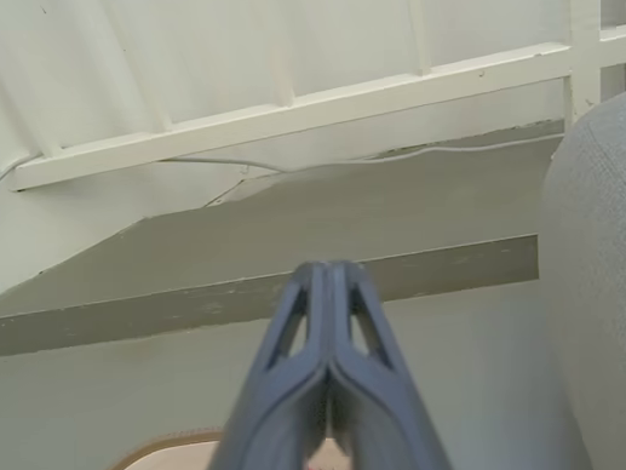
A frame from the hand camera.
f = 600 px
(1) What is the distance between the camera and the point at column 236, row 242?
Solution: I'd estimate 93.6 centimeters.
(2) Estimate the camera's range to the point at column 497, row 310.
Solution: It's roughly 75.4 centimeters from the lens.
(3) What is the depth value of the point at column 322, row 30?
Solution: The camera is 102.8 centimeters from the point at column 322, row 30.
(4) How much farther off is the point at column 91, row 145 than the point at column 568, row 208?
Solution: Roughly 48.2 centimeters farther from the camera.
(5) Identify whichever of the point at column 481, row 314 and the point at column 320, row 181 lies farther from the camera.
Solution: That would be the point at column 320, row 181.
(6) How far is it from the point at column 320, row 181 over to the point at column 497, row 310?
Solution: Around 40.9 centimeters.
